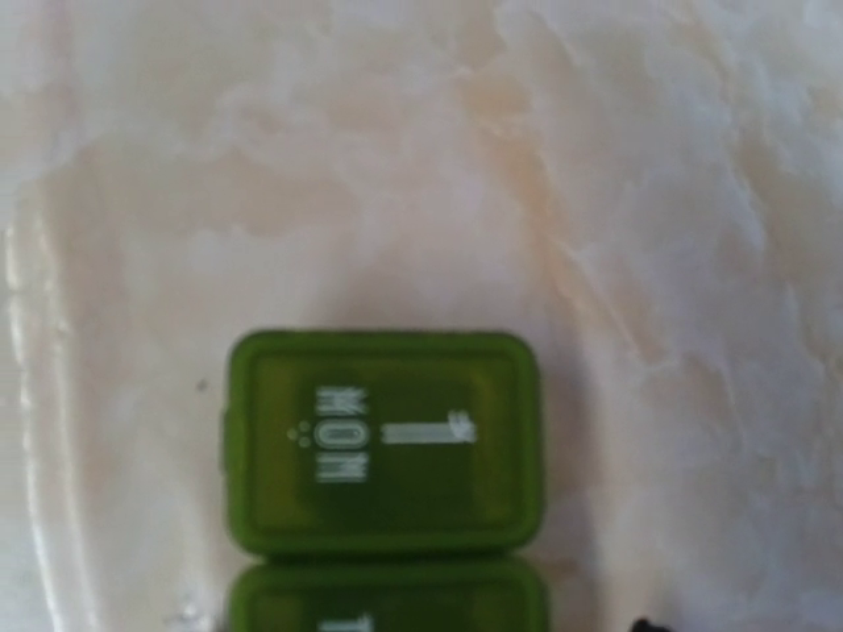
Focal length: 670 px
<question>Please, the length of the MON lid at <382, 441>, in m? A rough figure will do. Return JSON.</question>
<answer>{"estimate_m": 0.04}</answer>
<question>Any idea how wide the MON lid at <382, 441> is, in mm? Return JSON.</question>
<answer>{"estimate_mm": 28}</answer>
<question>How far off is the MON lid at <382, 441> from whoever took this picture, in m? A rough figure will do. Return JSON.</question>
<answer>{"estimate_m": 0.08}</answer>
